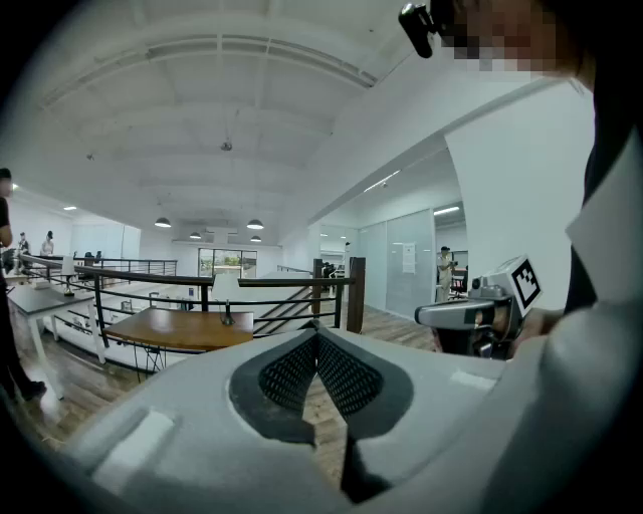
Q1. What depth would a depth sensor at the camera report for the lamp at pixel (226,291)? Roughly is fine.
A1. 0.9 m

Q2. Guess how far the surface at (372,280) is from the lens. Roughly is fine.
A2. 4.1 m

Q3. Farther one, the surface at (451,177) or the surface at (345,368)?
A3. The surface at (451,177)

